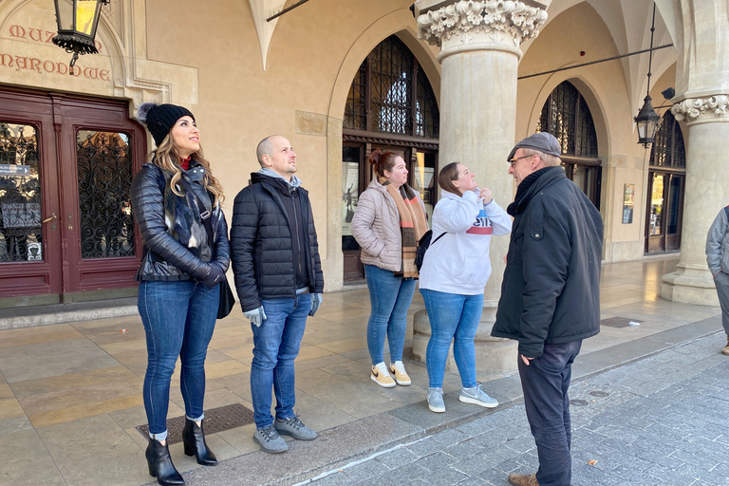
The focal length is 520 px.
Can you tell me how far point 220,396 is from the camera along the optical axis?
13.3ft

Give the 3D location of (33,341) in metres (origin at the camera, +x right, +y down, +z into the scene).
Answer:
(-3.58, 1.06, 5.59)

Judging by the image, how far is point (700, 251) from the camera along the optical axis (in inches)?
336

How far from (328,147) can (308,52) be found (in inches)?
62.9

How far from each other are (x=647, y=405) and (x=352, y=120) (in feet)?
23.4

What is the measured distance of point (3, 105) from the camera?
6395 millimetres

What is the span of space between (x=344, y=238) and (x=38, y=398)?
6.33m

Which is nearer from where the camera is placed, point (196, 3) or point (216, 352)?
point (216, 352)

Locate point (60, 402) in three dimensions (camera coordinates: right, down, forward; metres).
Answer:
(-2.27, 1.20, 3.87)

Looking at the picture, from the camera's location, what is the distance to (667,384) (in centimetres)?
458

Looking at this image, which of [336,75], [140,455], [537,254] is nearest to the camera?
[537,254]

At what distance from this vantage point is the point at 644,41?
43.4 feet

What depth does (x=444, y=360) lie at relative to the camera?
3.78m

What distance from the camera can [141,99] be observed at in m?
7.08

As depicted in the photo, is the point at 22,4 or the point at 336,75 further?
the point at 336,75

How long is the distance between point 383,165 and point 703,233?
270 inches

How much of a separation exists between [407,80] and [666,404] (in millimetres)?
8048

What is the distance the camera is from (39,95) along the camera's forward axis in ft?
21.7

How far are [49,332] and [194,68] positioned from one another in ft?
13.2

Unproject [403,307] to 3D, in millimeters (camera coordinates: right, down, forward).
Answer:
(331, 538, 4340)

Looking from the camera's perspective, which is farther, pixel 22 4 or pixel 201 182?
pixel 22 4

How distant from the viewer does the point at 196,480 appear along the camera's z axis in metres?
2.76

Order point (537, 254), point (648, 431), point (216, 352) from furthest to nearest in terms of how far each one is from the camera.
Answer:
point (216, 352) → point (648, 431) → point (537, 254)
